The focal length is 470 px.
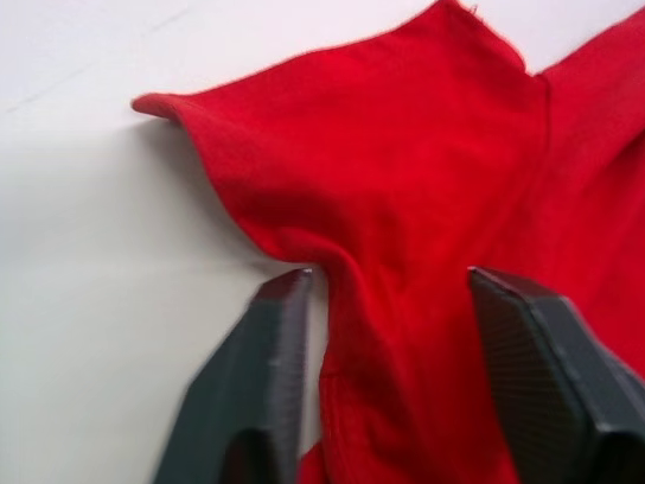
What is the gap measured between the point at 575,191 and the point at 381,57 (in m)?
0.071

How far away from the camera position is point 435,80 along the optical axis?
0.144 m

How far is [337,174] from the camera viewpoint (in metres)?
0.115

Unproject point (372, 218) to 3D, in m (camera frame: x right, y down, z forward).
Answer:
(0.012, -0.005, 0.110)

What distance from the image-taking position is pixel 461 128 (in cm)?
13.3

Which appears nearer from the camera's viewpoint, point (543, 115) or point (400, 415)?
point (400, 415)

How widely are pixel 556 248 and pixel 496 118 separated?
4.5 cm

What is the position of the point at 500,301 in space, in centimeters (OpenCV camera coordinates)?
(3.0, 1.0, 7.8)

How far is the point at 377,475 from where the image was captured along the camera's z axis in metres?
0.086

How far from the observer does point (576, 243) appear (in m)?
0.115

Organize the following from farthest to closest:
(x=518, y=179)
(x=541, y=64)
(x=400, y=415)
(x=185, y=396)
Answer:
(x=541, y=64) → (x=518, y=179) → (x=400, y=415) → (x=185, y=396)

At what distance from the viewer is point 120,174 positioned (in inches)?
5.52

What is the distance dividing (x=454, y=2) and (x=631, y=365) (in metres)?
0.125

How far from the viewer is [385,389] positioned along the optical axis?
0.300ft

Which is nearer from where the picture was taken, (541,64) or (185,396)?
(185,396)

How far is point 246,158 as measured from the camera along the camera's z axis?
111 millimetres

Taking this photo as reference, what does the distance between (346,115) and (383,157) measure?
0.018m

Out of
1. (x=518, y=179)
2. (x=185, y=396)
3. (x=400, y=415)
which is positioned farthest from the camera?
(x=518, y=179)

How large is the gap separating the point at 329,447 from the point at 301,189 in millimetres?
55

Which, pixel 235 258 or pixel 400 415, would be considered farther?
pixel 235 258

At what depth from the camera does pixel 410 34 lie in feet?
0.500

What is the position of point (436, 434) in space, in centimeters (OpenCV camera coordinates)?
(2.2, 3.7, 8.7)
